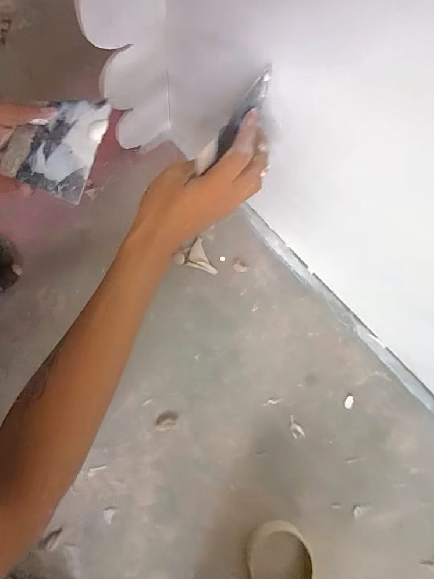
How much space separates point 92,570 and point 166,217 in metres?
0.486

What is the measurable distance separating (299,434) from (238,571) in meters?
0.186

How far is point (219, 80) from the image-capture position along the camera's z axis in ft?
1.457

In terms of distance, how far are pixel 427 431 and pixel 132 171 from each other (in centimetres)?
60.0

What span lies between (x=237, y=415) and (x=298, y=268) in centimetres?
24.0

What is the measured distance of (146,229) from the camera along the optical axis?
322mm

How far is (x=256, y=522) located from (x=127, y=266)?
0.414 metres

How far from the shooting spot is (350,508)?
56.4 centimetres

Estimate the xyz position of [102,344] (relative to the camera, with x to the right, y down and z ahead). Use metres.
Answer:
(-0.114, 0.049, 0.341)

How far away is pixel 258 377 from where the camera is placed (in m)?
0.560

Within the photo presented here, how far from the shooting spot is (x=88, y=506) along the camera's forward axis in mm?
513

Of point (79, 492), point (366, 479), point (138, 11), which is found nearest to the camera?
point (138, 11)

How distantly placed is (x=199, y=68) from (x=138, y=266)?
293mm

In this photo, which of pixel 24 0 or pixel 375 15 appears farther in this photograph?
pixel 24 0

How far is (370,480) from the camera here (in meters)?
0.572

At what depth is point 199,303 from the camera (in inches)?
22.00

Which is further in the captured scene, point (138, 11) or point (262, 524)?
point (262, 524)

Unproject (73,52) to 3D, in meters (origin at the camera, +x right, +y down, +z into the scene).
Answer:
(-0.288, -0.476, 0.601)

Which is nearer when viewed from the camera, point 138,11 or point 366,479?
point 138,11

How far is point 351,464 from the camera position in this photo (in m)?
0.569

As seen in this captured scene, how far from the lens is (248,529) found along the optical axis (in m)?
0.542

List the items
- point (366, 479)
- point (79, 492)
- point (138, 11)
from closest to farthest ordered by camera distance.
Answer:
point (138, 11)
point (79, 492)
point (366, 479)

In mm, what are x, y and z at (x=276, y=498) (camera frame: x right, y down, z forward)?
(74, 276, 550)
